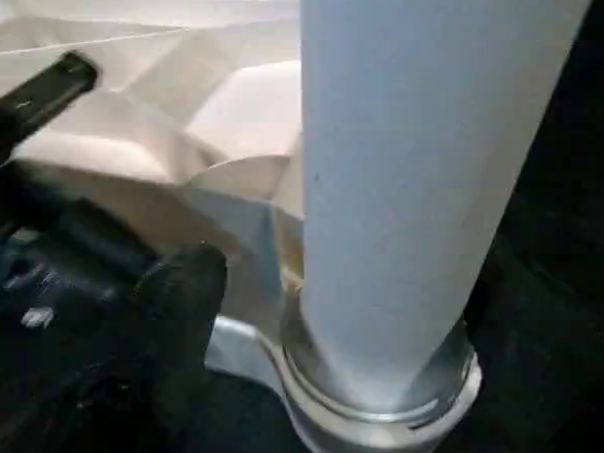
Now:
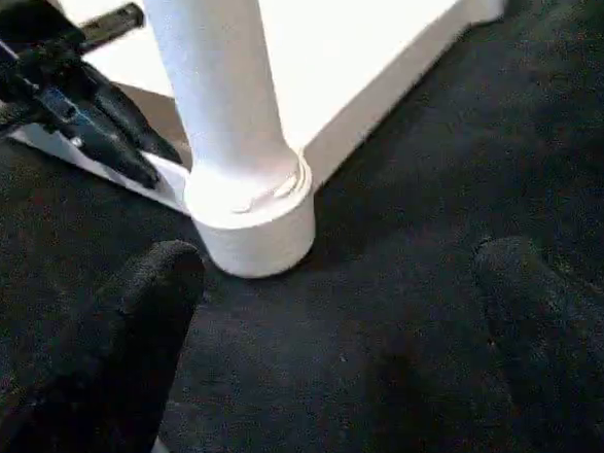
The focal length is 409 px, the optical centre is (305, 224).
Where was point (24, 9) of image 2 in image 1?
out of view
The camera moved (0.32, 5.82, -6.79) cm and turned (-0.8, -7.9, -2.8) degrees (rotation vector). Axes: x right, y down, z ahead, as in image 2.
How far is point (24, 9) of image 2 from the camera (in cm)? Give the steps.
Match in image 1: out of view, so can't triangulate
Depth ≈ 21.3 cm
